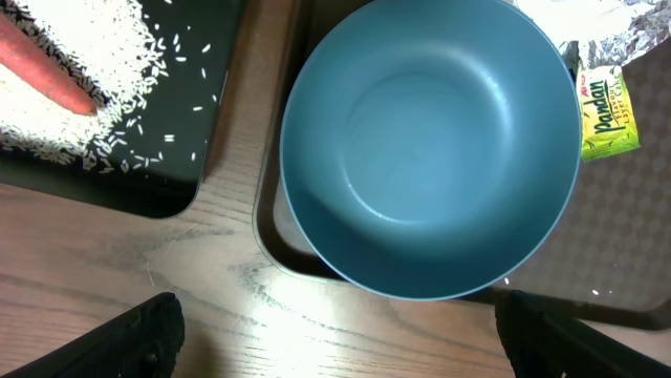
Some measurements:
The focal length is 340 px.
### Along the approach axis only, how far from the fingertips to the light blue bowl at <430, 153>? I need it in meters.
Around 0.185 m forward.

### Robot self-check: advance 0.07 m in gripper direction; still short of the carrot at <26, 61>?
yep

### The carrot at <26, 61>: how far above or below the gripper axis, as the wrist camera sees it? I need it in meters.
Moving 0.051 m up aligns it.

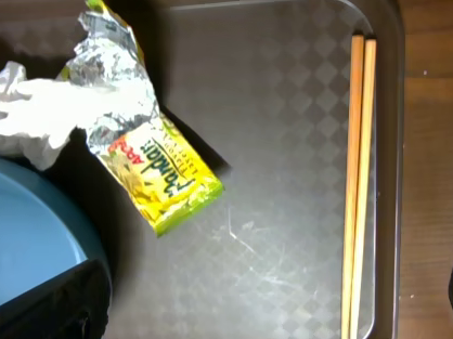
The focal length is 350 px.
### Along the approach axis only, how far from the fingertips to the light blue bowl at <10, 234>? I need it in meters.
Around 0.151 m forward.

